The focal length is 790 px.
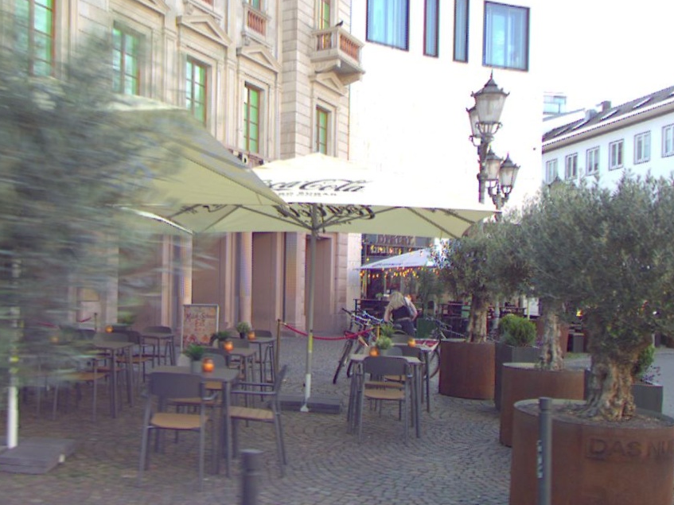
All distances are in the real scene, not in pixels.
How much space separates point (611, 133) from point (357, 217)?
137 ft

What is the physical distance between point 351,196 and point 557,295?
10.7 feet

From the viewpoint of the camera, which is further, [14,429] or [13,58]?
[14,429]

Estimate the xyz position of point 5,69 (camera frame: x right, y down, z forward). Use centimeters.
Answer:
(-80, -43, 184)

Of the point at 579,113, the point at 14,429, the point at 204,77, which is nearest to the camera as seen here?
the point at 204,77

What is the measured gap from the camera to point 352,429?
27.0 ft

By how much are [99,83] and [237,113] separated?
382mm

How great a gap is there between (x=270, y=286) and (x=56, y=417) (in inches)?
627

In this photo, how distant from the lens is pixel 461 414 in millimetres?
9637

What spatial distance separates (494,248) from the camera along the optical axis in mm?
8263

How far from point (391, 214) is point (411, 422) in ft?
10.9

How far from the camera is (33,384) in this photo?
391 inches

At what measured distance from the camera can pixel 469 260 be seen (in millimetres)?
11586

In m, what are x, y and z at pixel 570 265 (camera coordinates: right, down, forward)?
(1.45, 0.09, 5.34)

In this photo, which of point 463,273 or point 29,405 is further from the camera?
point 463,273

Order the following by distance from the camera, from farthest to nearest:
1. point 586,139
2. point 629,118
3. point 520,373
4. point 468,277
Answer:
point 586,139, point 629,118, point 468,277, point 520,373

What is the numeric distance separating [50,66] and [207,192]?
5968mm

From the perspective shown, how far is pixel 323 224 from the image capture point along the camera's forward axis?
32.7ft

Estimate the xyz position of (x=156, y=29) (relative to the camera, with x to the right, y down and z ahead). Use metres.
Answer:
(-0.37, -0.44, 1.62)

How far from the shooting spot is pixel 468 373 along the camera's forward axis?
11.4 metres

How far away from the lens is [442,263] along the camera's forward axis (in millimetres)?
11839

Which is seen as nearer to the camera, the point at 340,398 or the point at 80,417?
the point at 80,417

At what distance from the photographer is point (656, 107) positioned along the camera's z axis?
1810 inches
